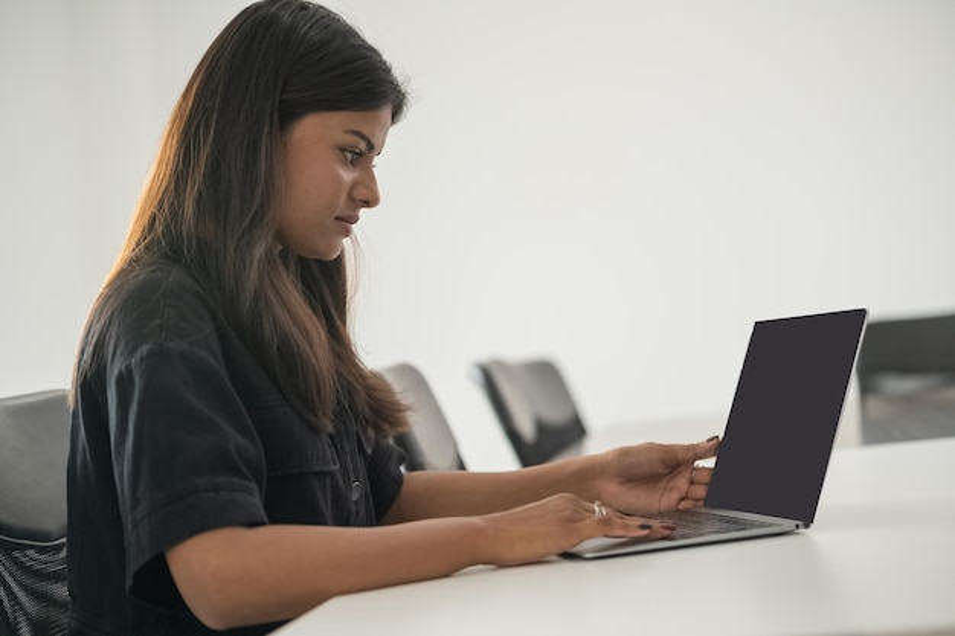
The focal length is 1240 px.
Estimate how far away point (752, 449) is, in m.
1.310
